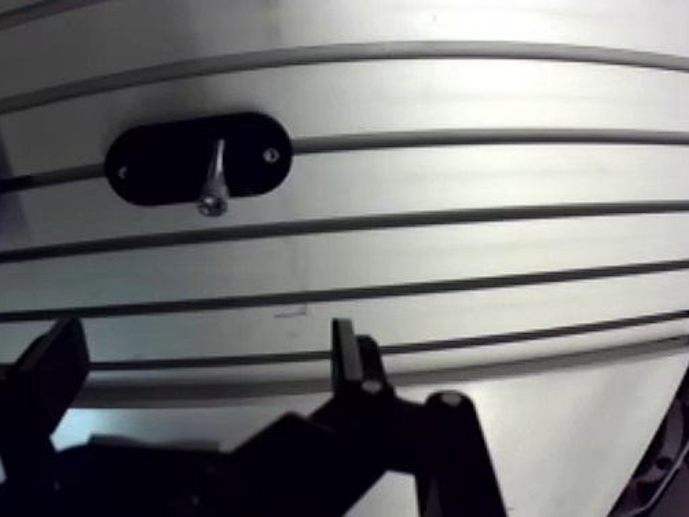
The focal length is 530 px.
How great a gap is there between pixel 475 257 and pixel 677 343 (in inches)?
8.74

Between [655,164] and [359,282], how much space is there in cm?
21.3

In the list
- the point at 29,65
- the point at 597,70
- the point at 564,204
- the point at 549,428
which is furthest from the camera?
the point at 549,428

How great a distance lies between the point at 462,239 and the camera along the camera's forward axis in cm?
32.0

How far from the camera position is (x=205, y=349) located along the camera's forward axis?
1.146ft

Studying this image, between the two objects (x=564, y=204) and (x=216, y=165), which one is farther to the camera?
(x=564, y=204)

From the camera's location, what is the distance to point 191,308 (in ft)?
1.10

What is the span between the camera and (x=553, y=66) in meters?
0.27

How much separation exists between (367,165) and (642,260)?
216mm

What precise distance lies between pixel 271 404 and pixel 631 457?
0.36 m

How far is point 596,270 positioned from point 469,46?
0.18 metres

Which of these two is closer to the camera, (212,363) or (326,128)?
(326,128)

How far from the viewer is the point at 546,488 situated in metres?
0.46

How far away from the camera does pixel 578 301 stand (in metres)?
0.35

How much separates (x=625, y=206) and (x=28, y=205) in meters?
0.39

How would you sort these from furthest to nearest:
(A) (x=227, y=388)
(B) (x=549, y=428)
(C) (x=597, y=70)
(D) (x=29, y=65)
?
1. (B) (x=549, y=428)
2. (A) (x=227, y=388)
3. (C) (x=597, y=70)
4. (D) (x=29, y=65)

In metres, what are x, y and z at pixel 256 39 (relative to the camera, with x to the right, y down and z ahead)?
(-0.043, -0.111, 0.248)

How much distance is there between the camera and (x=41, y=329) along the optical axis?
0.33m

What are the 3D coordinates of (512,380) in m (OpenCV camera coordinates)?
(0.126, 0.089, 0.373)

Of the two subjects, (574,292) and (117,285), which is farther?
(574,292)

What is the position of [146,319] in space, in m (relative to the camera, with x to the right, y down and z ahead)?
(-0.132, 0.041, 0.334)

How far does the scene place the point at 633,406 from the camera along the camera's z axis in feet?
1.32

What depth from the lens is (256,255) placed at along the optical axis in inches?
12.42
